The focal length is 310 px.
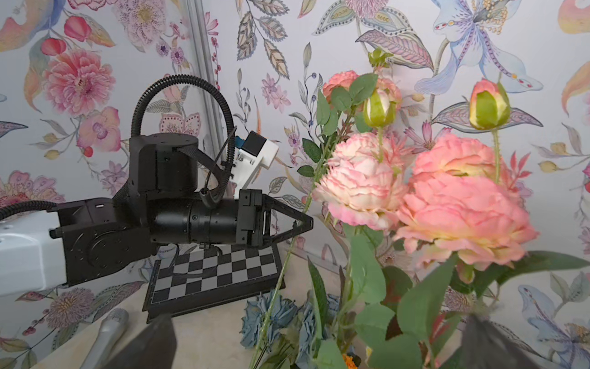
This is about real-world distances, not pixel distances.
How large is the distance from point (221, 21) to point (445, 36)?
548 millimetres

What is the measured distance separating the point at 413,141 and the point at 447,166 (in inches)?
15.89

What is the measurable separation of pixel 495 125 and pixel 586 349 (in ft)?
2.005

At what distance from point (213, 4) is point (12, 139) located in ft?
1.635

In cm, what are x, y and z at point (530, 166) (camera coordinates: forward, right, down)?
(47.6, 39.0, -2.8)

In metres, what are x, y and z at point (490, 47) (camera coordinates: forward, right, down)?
(0.445, 0.309, -0.201)

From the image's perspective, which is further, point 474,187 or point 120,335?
point 120,335

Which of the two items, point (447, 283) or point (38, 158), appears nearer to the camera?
point (447, 283)

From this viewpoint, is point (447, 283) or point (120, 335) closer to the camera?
point (447, 283)

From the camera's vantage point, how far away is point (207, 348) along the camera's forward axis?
2.201 feet

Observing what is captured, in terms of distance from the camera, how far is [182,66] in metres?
0.822

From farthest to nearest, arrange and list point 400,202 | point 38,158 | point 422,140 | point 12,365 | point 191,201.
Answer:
point 12,365
point 38,158
point 422,140
point 191,201
point 400,202

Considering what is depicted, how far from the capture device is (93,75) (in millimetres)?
677

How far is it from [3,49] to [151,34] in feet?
0.896

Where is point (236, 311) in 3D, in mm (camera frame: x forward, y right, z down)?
(744, -132, 271)

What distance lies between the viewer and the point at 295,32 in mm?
649

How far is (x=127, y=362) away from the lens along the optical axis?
80mm

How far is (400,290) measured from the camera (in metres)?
0.190

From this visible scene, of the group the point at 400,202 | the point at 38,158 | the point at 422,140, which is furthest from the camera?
the point at 38,158

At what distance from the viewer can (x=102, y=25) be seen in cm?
66.4

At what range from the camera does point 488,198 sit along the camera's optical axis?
162 millimetres

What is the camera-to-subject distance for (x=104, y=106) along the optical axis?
0.709 metres

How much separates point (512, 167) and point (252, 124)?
61.2cm
